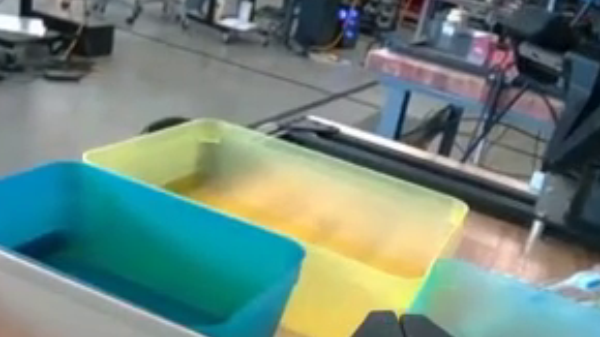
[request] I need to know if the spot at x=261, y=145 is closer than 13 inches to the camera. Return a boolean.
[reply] False
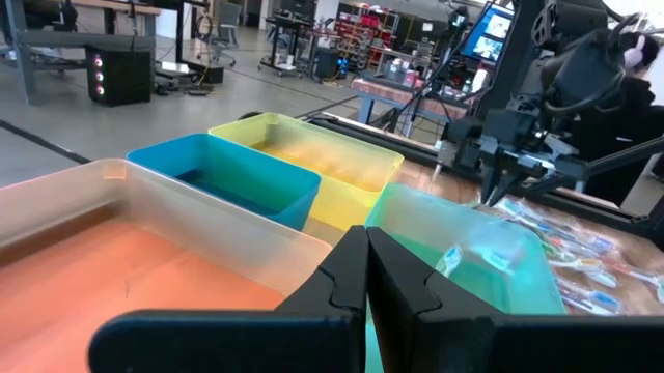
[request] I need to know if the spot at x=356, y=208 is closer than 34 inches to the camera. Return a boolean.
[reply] True
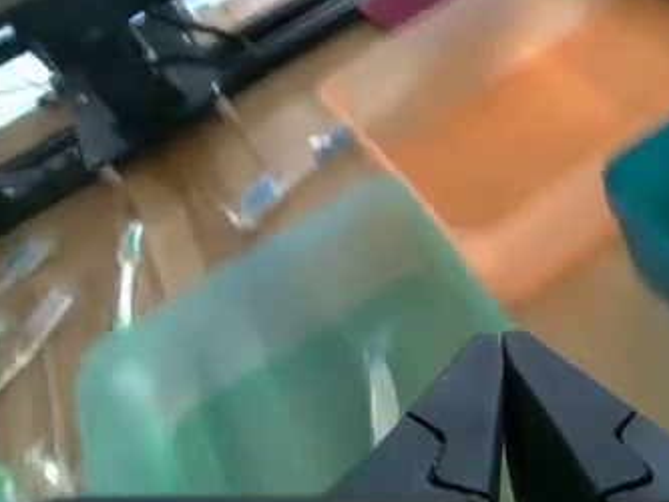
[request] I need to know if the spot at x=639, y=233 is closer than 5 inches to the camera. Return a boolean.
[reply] False
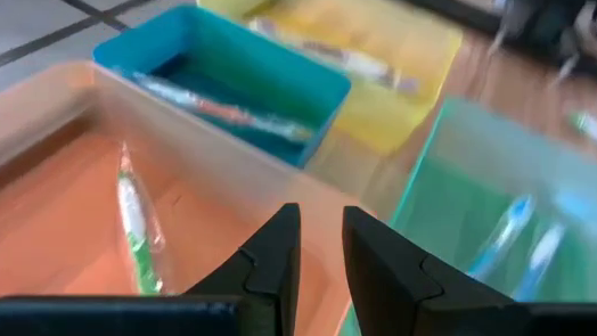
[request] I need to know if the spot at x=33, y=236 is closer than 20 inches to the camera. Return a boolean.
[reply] True
